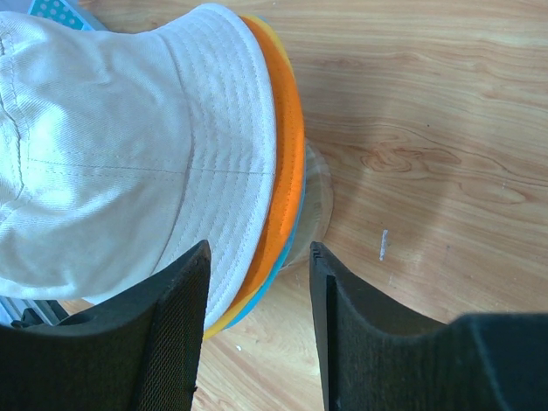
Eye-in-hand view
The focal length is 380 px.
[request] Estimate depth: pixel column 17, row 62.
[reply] 16 cm
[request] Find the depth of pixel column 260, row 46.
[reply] 22 cm
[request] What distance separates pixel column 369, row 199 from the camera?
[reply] 33 cm
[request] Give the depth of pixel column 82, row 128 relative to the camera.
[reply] 17 cm
